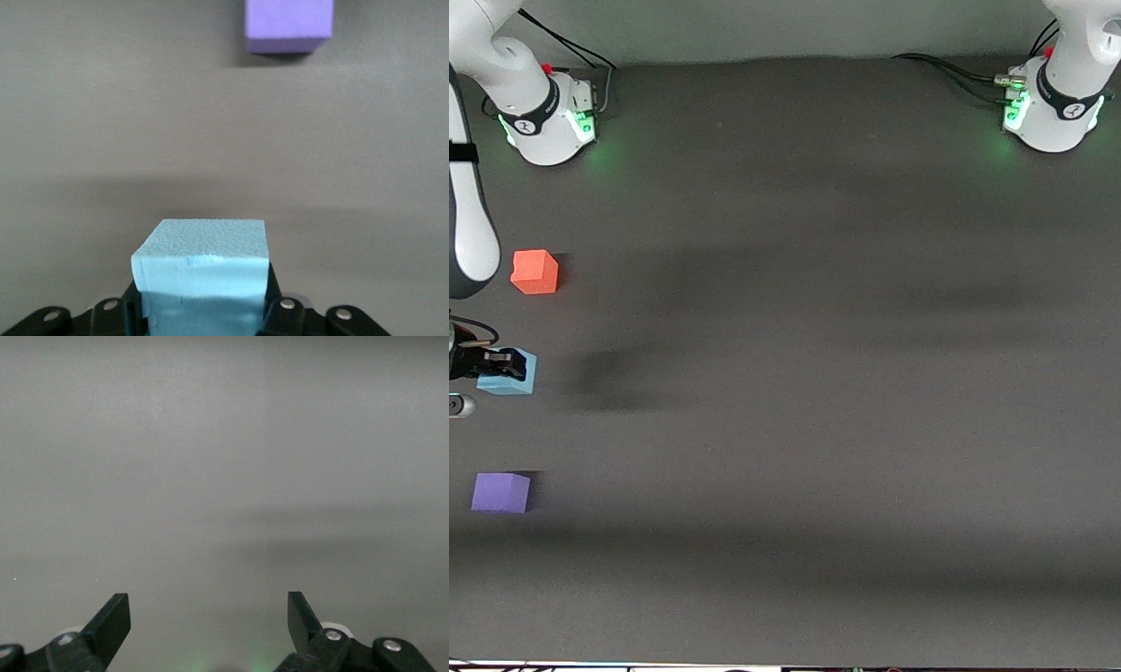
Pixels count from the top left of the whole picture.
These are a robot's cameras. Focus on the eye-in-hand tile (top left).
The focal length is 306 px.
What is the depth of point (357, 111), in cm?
28.6
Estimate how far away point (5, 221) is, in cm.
34.1
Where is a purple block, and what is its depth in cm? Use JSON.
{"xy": [289, 17], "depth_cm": 22.7}
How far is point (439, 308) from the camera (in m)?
0.32
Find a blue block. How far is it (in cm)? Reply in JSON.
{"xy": [201, 287], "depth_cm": 12.7}
